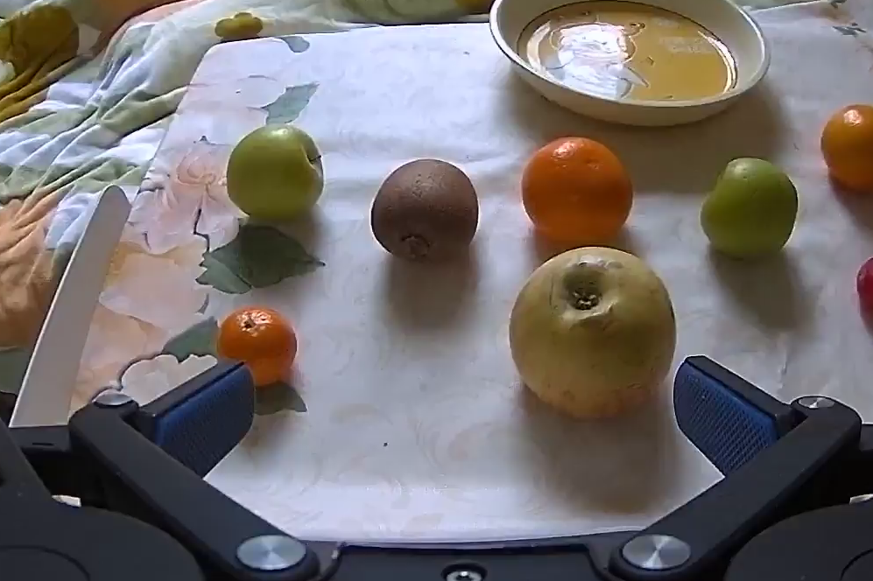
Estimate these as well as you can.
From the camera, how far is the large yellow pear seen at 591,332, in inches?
9.4 inches
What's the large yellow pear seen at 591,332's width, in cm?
6.7 centimeters
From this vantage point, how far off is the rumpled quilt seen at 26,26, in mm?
828 millimeters
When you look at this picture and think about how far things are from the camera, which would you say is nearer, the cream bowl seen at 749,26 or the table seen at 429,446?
the table
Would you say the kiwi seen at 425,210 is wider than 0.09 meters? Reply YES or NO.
NO
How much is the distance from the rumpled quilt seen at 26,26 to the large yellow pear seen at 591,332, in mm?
1002 millimeters
